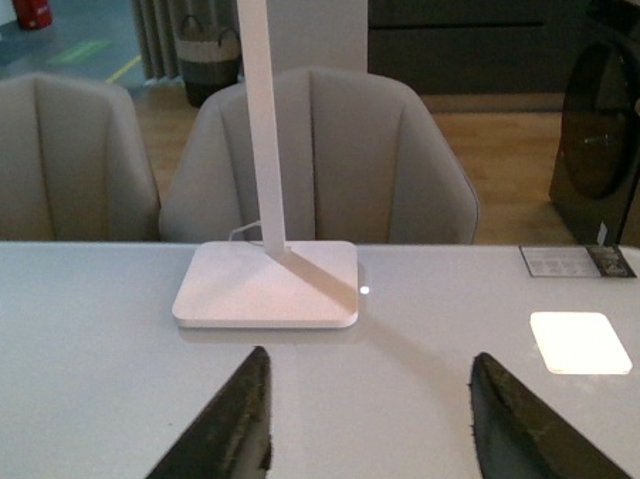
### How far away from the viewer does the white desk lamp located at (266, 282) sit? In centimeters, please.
71.3 centimeters.

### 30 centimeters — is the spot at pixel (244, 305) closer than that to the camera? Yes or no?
No.

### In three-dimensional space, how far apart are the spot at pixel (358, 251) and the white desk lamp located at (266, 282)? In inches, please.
6.3 inches.

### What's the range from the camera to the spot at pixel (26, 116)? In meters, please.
0.979 meters.

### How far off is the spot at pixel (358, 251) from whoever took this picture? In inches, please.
31.8 inches.

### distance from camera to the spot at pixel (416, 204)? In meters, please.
0.920 meters.

